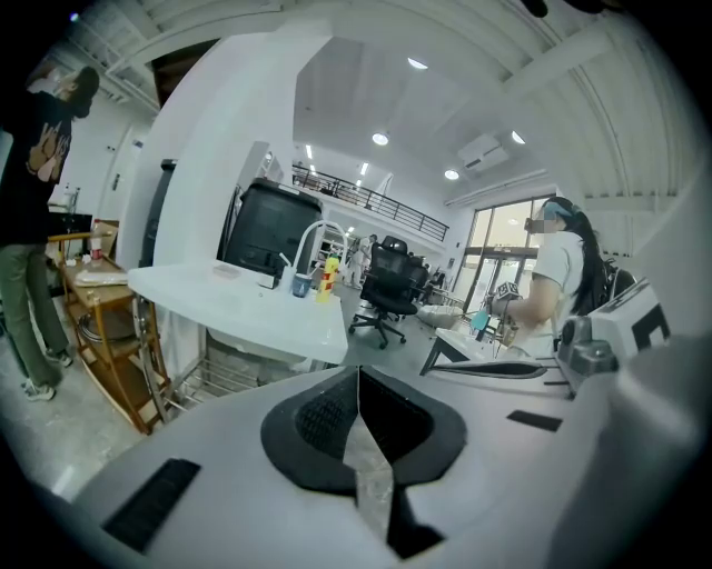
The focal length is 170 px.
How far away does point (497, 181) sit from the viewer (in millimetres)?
3964

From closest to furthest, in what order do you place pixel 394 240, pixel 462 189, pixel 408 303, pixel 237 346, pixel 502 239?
1. pixel 237 346
2. pixel 408 303
3. pixel 394 240
4. pixel 502 239
5. pixel 462 189

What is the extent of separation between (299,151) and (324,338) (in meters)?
6.501

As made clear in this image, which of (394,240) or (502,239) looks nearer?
(394,240)

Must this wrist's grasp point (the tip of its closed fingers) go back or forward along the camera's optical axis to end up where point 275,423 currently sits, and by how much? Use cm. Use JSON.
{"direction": "back", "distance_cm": 6.4}

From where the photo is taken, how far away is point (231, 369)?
79.2 cm

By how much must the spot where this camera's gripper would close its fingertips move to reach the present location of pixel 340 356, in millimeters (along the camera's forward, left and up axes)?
(275, 46, -119)

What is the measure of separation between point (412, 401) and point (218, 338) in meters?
0.584

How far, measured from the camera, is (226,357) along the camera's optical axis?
0.789m

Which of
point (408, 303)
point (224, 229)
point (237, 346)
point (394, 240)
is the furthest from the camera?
point (394, 240)

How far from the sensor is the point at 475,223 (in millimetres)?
5889

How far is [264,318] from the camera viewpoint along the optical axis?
0.410 m

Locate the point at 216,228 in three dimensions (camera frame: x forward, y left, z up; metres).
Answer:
(0.667, 0.698, 0.281)

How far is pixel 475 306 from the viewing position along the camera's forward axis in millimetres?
5061

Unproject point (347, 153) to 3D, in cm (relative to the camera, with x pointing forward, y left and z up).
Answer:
(483.9, 31.4, 445.2)

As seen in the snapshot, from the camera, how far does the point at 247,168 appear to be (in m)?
1.686

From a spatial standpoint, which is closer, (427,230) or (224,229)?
(224,229)

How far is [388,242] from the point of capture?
76.81 inches

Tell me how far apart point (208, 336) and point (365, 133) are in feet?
20.072

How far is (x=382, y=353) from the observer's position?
144.1 centimetres

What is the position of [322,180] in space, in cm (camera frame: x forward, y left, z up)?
(536.1, 124.3, 372.9)

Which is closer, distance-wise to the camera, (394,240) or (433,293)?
(394,240)

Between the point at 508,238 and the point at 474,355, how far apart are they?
6.178m

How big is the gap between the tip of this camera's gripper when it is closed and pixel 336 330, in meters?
0.379

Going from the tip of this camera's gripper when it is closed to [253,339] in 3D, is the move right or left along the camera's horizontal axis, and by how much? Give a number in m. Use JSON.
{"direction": "left", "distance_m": 0.251}

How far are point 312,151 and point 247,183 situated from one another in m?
4.397

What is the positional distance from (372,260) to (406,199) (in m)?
5.343
